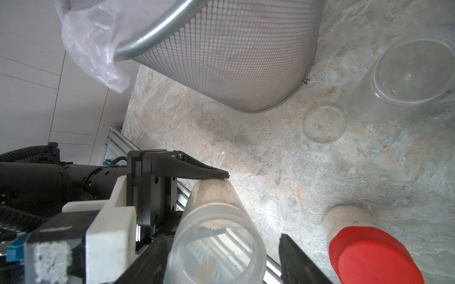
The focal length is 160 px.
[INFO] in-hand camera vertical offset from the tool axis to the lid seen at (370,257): 7.4 cm down
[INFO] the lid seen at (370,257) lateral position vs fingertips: 15.1 cm right
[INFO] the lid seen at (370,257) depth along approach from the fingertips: 3.7 cm
